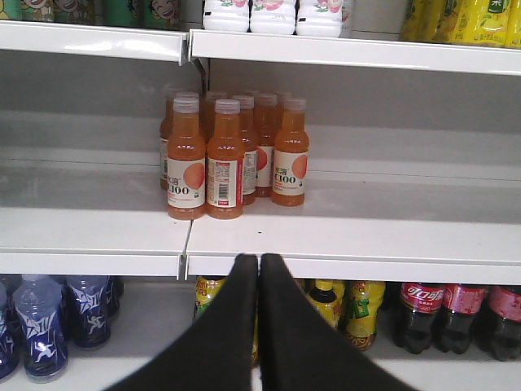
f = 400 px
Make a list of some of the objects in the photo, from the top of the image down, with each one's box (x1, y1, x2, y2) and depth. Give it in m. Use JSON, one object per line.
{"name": "white bottle", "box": [250, 0, 296, 35], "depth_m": 0.547}
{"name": "white bottle", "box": [296, 0, 343, 37], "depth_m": 0.548}
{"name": "white bottle", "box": [203, 0, 249, 32], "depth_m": 0.545}
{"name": "orange juice bottle", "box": [202, 91, 227, 143], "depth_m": 0.695}
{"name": "orange juice bottle", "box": [254, 94, 277, 197], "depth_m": 0.751}
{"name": "orange juice bottle", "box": [233, 95, 258, 205], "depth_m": 0.696}
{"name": "orange juice bottle", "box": [167, 98, 206, 220], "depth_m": 0.637}
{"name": "orange juice bottle", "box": [272, 98, 309, 206], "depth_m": 0.722}
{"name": "orange juice bottle", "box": [207, 99, 245, 219], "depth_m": 0.648}
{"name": "blue plastic bottle", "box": [14, 275, 68, 383], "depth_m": 0.668}
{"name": "blue plastic bottle", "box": [67, 275, 111, 349], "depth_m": 0.776}
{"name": "yellow bottle", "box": [345, 281, 385, 350], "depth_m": 0.779}
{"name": "dark cola bottle", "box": [393, 282, 444, 354], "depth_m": 0.789}
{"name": "dark cola bottle", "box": [433, 283, 485, 354], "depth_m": 0.790}
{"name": "dark cola bottle", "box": [474, 285, 521, 361], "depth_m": 0.808}

